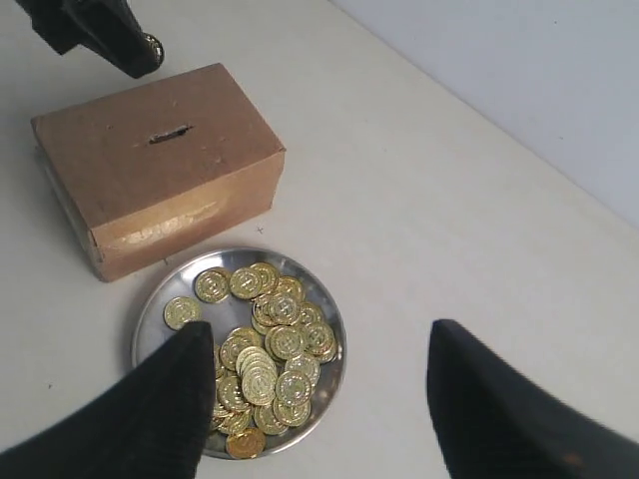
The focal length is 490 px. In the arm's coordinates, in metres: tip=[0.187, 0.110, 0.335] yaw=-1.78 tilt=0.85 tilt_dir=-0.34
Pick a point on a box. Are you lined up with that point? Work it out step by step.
Box: at (159, 180)
Where the gripper would land if lowered vertically: (247, 447)
Gap right in the image ~ -0.098 m
Gap up in the image ~ 0.209 m
Image right, in the arm's axes = (cos(yaw), sin(yaw)) = (cos(-1.78), sin(-1.78)) = (-0.208, -0.978)
Image up, in the arm's axes = (-sin(yaw), cos(yaw)) = (0.978, -0.208)
Move = gap right * image right + gap up * image up = -0.098 * (-0.208, -0.978) + 0.209 * (0.978, -0.208) = (0.225, 0.052) m
New position = tip + move = (0.187, 0.110) + (0.225, 0.052) = (0.412, 0.162) m
Distance to move = sqrt(0.225**2 + 0.052**2) = 0.231 m
Lined up (within 0.02 m)? 0.231 >= 0.02, so no
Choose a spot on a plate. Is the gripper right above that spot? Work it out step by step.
Plate: at (151, 327)
Where the gripper would land if lowered vertically: (247, 447)
Gap right in the image ~ -0.098 m
Gap up in the image ~ 0.102 m
Image right, in the arm's axes = (cos(yaw), sin(yaw)) = (cos(-1.78), sin(-1.78)) = (-0.208, -0.978)
Image up, in the arm's axes = (-sin(yaw), cos(yaw)) = (0.978, -0.208)
Move = gap right * image right + gap up * image up = -0.098 * (-0.208, -0.978) + 0.102 * (0.978, -0.208) = (0.120, 0.075) m
New position = tip + move = (0.187, 0.110) + (0.120, 0.075) = (0.307, 0.185) m
Distance to move = sqrt(0.120**2 + 0.075**2) = 0.142 m
Lined up (within 0.02 m)? 0.142 >= 0.02, so no
